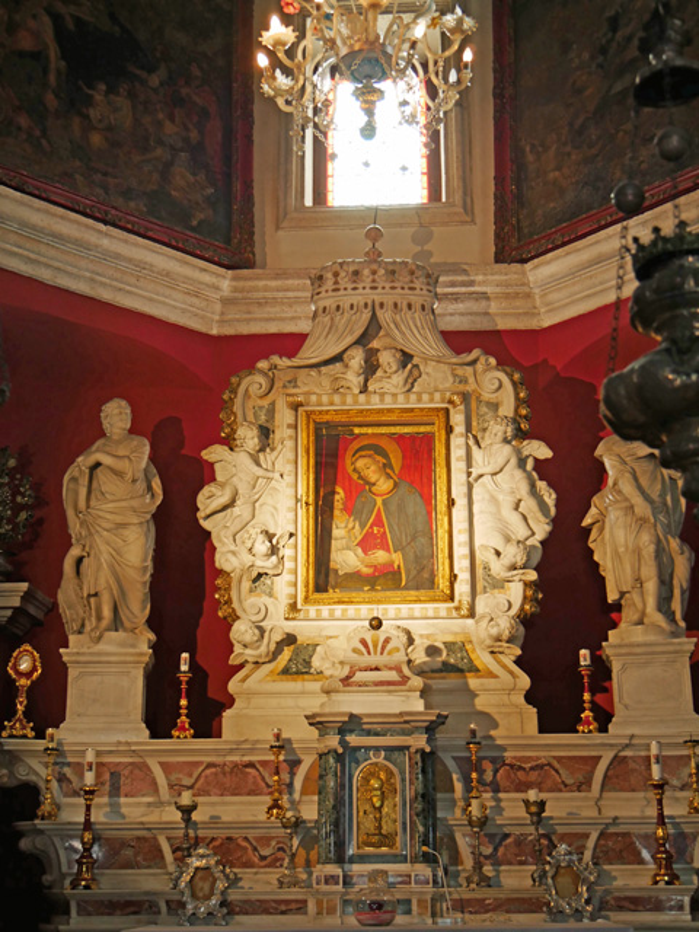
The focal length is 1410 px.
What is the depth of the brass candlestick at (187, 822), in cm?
779.3
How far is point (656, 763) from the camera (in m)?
7.723
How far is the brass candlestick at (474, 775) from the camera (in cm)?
809.4
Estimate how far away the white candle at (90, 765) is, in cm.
798.0
